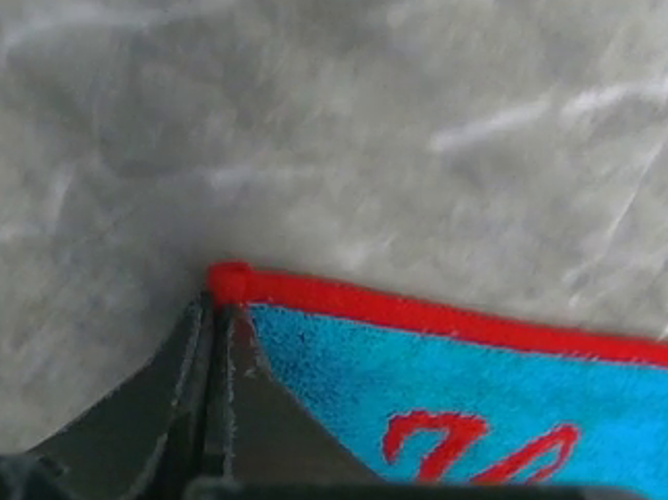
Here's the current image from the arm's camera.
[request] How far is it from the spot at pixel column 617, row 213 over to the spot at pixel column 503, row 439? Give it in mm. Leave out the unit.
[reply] 57
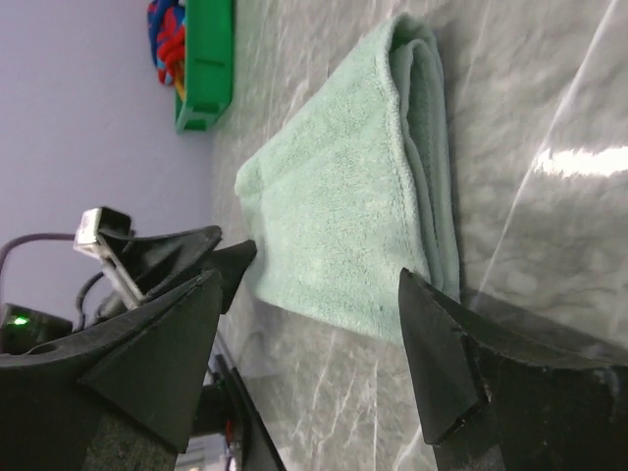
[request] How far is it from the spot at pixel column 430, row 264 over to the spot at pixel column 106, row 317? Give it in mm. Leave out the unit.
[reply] 311
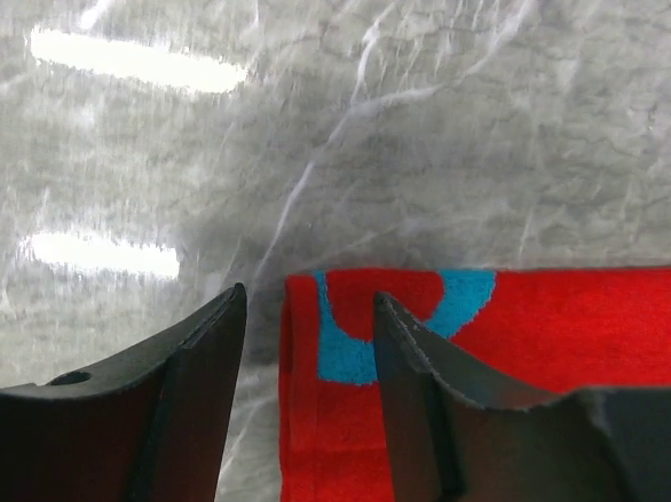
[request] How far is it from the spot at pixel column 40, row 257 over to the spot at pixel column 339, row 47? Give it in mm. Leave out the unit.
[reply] 118
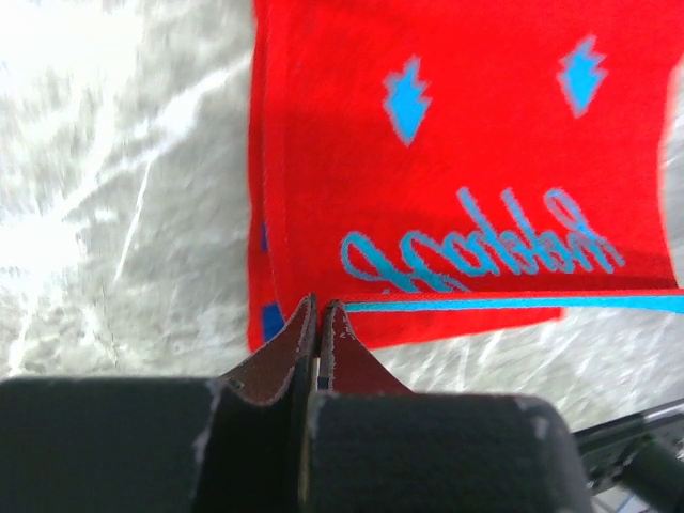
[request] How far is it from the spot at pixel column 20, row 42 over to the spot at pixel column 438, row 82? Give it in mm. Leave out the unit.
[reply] 182
